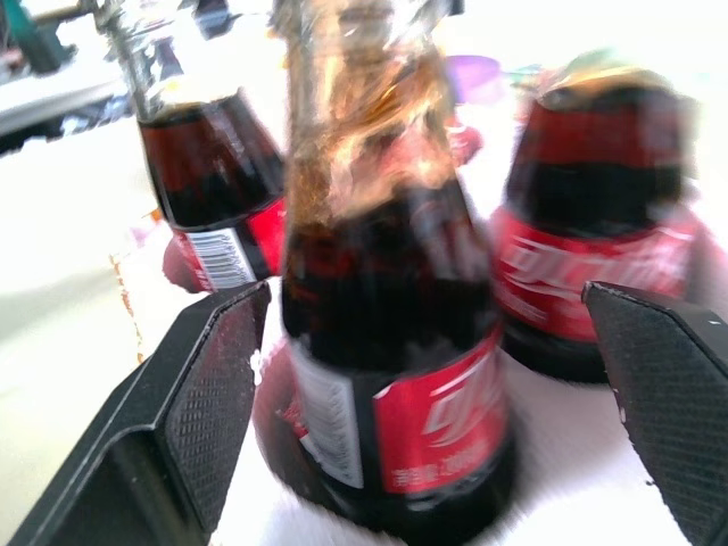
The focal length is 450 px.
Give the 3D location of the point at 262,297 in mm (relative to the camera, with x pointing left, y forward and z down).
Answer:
(21, 99, 5)

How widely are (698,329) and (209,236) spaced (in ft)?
0.492

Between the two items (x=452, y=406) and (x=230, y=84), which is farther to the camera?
(x=230, y=84)

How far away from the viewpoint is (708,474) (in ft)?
0.212

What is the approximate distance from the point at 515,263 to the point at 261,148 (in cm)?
10.4

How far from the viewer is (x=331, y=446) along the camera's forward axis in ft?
0.338

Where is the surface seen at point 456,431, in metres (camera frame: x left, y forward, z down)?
(-0.022, 0.099, 0.035)

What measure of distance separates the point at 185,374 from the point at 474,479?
0.075 metres

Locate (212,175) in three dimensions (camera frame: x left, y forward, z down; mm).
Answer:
(53, 164, -35)

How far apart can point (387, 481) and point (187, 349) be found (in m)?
0.058

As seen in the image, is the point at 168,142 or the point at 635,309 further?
the point at 168,142

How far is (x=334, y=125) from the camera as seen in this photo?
3.32 inches

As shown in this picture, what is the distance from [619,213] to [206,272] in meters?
0.143

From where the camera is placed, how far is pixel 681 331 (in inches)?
2.71

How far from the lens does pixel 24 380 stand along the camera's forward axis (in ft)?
0.894

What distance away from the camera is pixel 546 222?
0.124 meters

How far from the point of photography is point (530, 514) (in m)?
0.105

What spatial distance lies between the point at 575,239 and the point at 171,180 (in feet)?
0.447

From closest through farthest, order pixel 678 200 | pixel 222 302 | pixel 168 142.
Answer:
pixel 222 302 < pixel 678 200 < pixel 168 142

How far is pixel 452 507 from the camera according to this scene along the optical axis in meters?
0.105

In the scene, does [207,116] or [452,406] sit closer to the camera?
[452,406]

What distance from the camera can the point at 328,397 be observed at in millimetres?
96

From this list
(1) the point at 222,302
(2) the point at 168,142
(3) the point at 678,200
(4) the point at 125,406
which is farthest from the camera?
(2) the point at 168,142
